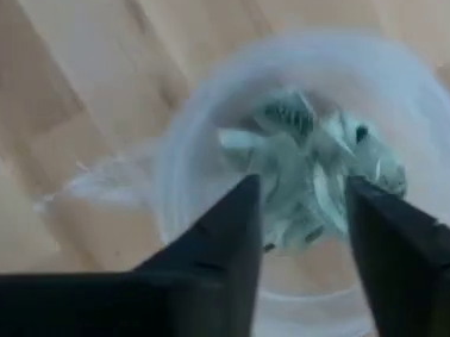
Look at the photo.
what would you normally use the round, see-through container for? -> it's normally used for holding or storing things.
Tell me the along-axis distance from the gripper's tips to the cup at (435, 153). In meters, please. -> 0.072 m in the pointing direction.
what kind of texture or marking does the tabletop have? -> light wood grain in strips
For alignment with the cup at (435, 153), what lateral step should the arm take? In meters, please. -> Something like 0.070 m right.
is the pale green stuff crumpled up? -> yes, it looks crumpled and creased.
